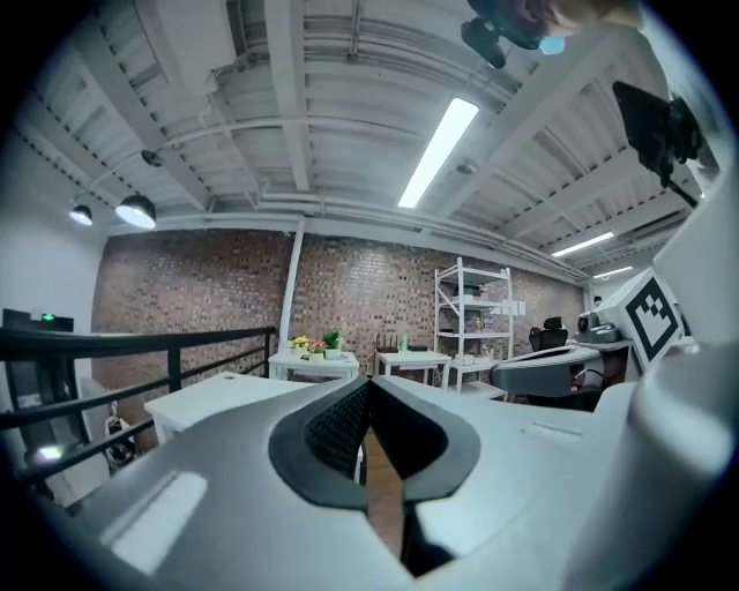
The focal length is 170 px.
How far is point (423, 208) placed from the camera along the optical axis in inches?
101.90

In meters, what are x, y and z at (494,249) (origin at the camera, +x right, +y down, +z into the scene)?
(2.547, -0.922, 3.131)

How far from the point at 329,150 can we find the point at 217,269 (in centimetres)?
231.9

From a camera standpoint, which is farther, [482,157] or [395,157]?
[395,157]

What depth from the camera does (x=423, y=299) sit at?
266.7cm

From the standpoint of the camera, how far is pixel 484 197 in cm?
221.7

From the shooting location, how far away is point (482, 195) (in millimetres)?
2176

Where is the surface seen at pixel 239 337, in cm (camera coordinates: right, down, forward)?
(-116.7, 38.4, 130.9)

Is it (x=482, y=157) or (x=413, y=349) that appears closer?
(x=482, y=157)

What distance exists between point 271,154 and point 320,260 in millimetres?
1556

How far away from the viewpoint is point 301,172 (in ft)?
5.50

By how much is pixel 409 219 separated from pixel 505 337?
2.91 m

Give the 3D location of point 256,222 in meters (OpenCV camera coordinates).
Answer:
(-1.802, -1.136, 2.348)

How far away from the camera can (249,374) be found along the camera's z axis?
2000 millimetres

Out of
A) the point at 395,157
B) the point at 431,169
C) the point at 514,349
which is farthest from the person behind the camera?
the point at 514,349

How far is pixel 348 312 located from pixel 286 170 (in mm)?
2136

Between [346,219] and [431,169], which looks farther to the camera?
[346,219]

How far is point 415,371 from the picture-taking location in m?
2.45

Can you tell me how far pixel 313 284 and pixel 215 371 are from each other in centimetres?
197.6

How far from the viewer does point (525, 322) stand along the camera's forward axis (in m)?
3.11

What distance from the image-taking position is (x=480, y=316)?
284.1 cm

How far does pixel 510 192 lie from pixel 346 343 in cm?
327.3

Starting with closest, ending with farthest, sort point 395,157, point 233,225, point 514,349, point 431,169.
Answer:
point 431,169 → point 395,157 → point 233,225 → point 514,349
